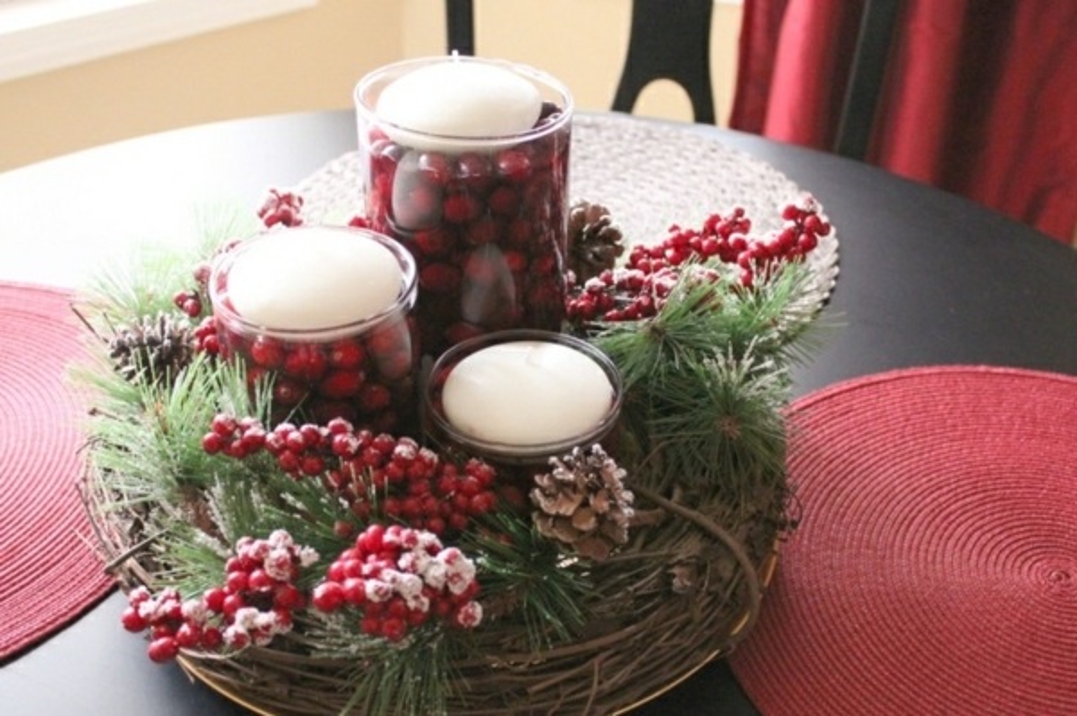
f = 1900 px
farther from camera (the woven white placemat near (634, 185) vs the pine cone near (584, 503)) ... woven white placemat
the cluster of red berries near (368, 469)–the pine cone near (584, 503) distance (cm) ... 9.3
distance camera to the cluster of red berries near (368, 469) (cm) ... 80.1
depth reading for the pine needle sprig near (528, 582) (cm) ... 78.5
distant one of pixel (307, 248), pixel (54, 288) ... pixel (54, 288)
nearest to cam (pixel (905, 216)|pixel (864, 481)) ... pixel (864, 481)
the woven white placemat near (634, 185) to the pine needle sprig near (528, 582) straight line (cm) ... 56.8
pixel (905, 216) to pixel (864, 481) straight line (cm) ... 32.1
